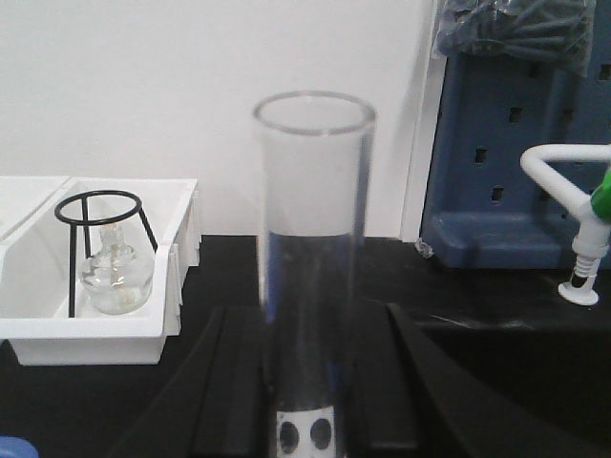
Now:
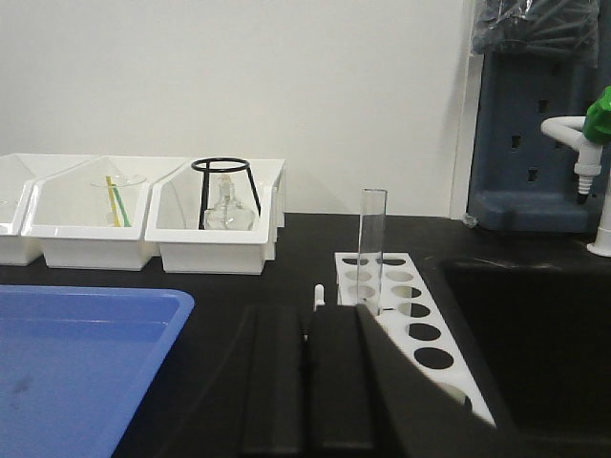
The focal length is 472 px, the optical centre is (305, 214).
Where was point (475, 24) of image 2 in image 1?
[442, 13]
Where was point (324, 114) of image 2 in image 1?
[248, 117]
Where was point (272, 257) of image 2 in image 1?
[175, 331]
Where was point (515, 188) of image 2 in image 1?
[476, 209]
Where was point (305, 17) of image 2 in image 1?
out of view
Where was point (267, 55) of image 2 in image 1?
[168, 39]
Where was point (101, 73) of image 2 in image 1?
out of view
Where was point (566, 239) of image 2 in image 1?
[534, 278]
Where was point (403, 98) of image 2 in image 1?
[347, 99]
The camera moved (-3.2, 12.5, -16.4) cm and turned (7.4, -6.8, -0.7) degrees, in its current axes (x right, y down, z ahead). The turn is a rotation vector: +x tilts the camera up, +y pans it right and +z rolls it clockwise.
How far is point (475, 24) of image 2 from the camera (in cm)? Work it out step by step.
Match in image 1: (442, 13)
Lens distortion: small
Without the rotation = (442, 13) rotated by (-7.4, 6.8, 0.7) degrees = (499, 77)
Shift in y = 77 − 24 = 53 px
Pixels from centre = 77 − 214 = -137 px
Depth = (focal length × move down − pixels from centre × move ahead) ÷ shift = (472 × 12.5 − (-137) × (-16.4)) ÷ 53 = (5900 − 2246.8) ÷ 53 = 3653.2 ÷ 53 = 68.9 cm
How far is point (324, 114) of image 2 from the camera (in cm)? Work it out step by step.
Match in image 1: (248, 117)
Lens distortion: small
Without the rotation = (248, 117) rotated by (-7.4, 6.8, 0.7) degrees = (306, 179)
Shift in y = 179 − 114 = 65 px
Pixels from centre = 179 − 214 = -35 px
Depth = (focal length × move down − pixels from centre × move ahead) ÷ shift = (472 × 12.5 − (-35) × (-16.4)) ÷ 65 = (5900 − 574) ÷ 65 = 5326 ÷ 65 = 81.9 cm
